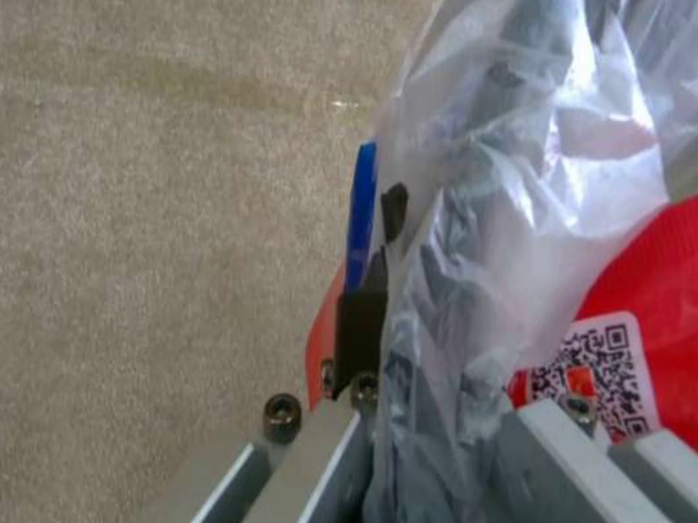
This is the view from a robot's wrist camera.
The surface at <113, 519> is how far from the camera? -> Approximately 338 millimeters.
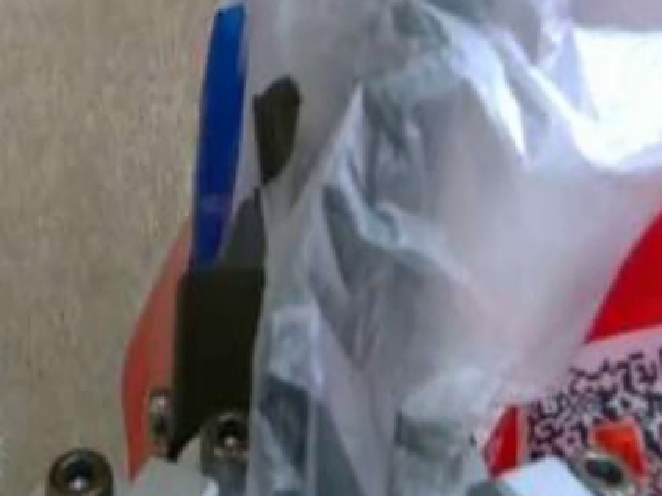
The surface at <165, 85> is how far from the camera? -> Approximately 521 millimeters.
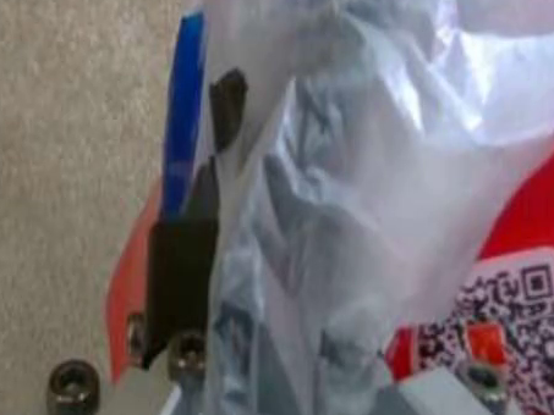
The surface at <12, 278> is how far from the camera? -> Approximately 388 millimeters.
